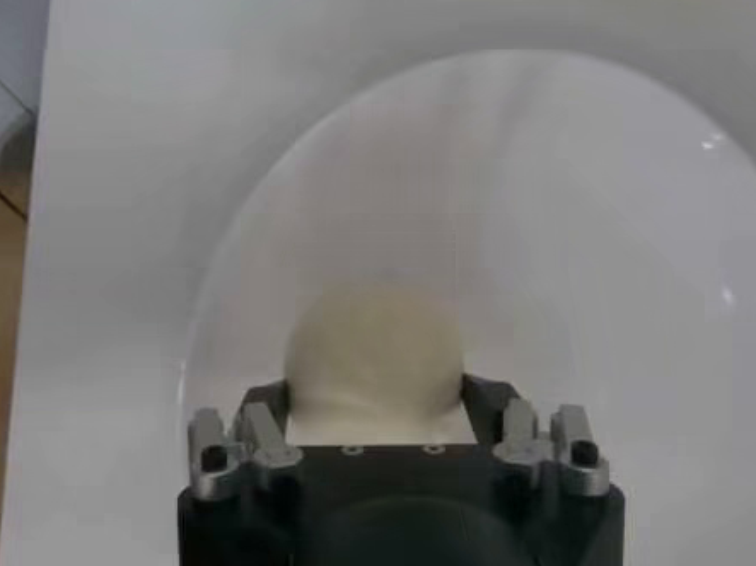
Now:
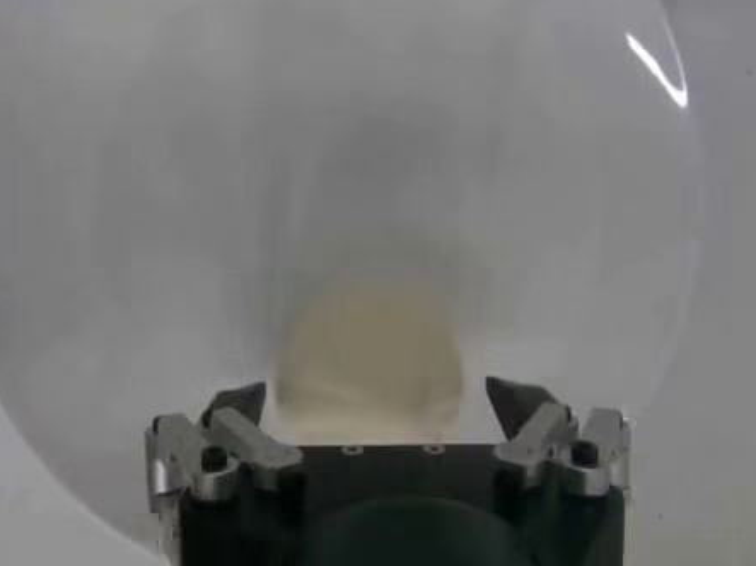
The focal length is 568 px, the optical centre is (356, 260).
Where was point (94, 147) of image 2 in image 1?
[292, 321]
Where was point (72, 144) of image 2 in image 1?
[276, 319]
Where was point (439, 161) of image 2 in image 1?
[572, 346]
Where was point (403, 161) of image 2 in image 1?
[541, 344]
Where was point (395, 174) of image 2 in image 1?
[533, 355]
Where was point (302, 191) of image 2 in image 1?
hidden
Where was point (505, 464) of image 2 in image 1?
on the gripper
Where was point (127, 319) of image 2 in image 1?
hidden
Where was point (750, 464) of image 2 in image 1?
out of view
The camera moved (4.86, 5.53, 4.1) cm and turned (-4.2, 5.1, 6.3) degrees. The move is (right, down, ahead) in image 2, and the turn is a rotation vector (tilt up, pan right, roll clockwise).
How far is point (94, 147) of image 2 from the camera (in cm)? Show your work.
Match in image 1: (292, 321)
Lens distortion: small
With the camera's turn undone = (292, 321) rotated by (4.2, -5.1, -6.3) degrees = (246, 289)
Disparity in x = 246 − 94 = 152 px
Pixels from centre = 246 − 356 = -110 px
Depth = (focal length × move right − pixels from centre × move ahead) / disparity = (568 × 4.86 − (-110) × 4.1) / 152 = (2760.48 − (-451)) / 152 = 3211.48 / 152 = 21.1 cm
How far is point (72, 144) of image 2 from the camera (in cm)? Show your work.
Match in image 1: (276, 319)
Lens distortion: small
With the camera's turn undone = (276, 319) rotated by (4.2, -5.1, -6.3) degrees = (229, 289)
Disparity in x = 229 − 72 = 157 px
Pixels from centre = 229 − 356 = -127 px
Depth = (focal length × move right − pixels from centre × move ahead) / disparity = (568 × 4.86 − (-127) × 4.1) / 157 = (2760.48 − (-520.7)) / 157 = 3281.18 / 157 = 20.9 cm
